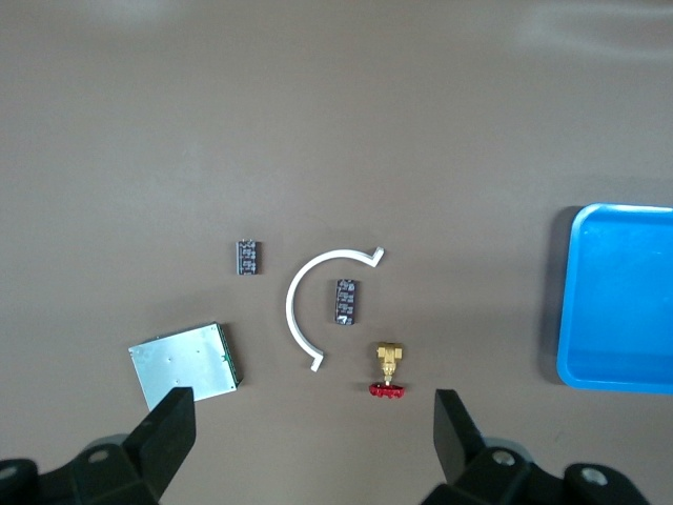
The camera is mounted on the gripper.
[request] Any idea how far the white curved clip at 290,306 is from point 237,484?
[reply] 29 cm
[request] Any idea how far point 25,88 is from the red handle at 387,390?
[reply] 67 cm
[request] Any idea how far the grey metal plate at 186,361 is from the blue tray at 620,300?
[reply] 63 cm
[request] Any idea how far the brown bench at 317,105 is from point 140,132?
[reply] 26 cm
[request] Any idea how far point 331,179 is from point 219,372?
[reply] 32 cm
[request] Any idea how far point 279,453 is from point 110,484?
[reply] 58 cm
